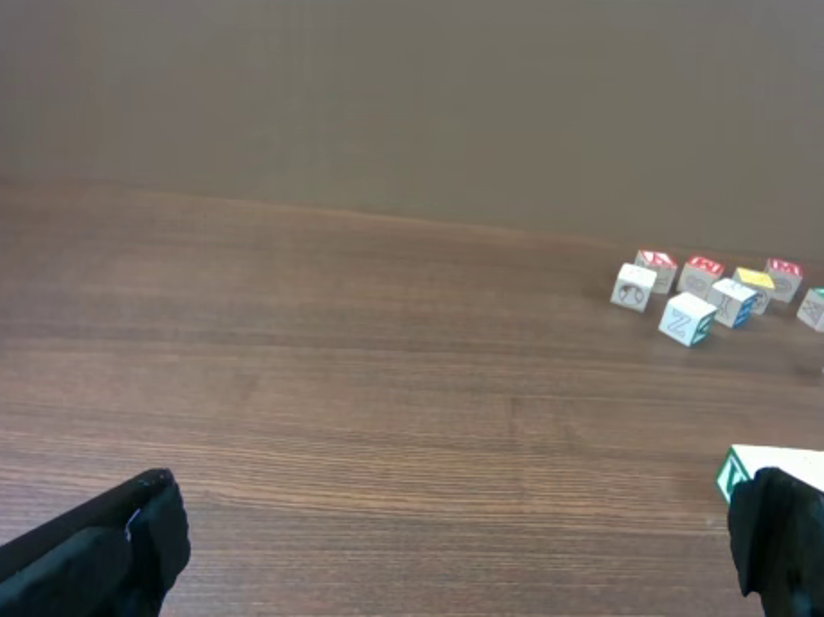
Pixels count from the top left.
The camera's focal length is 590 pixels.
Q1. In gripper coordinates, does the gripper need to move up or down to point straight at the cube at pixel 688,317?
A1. down

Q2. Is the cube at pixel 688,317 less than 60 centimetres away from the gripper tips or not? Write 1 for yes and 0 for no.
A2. 1

